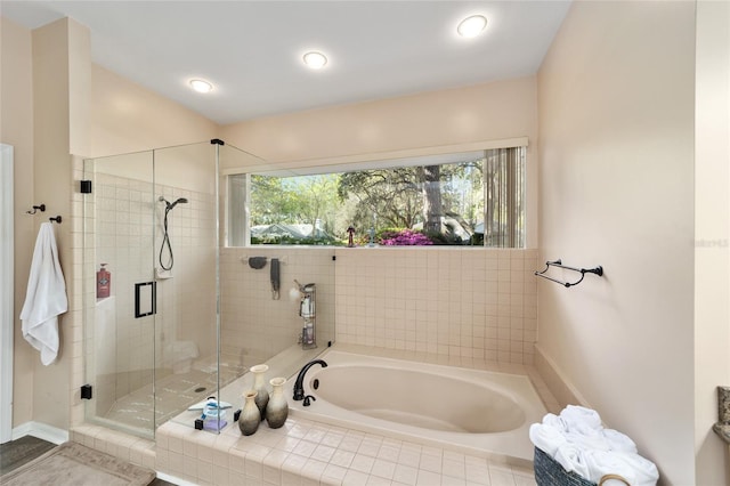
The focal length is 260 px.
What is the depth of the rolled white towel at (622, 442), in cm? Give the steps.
Edge pixels: (603, 429), (637, 453)
Actual size ≈ 14.9 cm
Size in pixels = sqrt((637 - 603)^2 + (453 - 429)^2) = 42 px
Distance = focal length * actual size / size in pixels = 260 * 14.9 / 42 = 92.2 cm
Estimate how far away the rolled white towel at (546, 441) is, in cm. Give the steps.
Edge pixels: (529, 428), (561, 446)
Actual size ≈ 13.7 cm
Size in pixels = sqrt((561 - 529)^2 + (446 - 428)^2) = 37 px
Distance = focal length * actual size / size in pixels = 260 * 13.7 / 37 = 96.3 cm
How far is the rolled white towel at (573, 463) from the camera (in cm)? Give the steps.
Edge pixels: (552, 456), (589, 475)
Actual size ≈ 14.2 cm
Size in pixels = sqrt((589 - 552)^2 + (475 - 456)^2) = 42 px
Distance = focal length * actual size / size in pixels = 260 * 14.2 / 42 = 87.9 cm
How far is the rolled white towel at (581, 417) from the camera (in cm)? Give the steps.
Edge pixels: (558, 414), (603, 425)
Actual size ≈ 18.5 cm
Size in pixels = sqrt((603 - 558)^2 + (425 - 414)^2) = 46 px
Distance = focal length * actual size / size in pixels = 260 * 18.5 / 46 = 104.6 cm
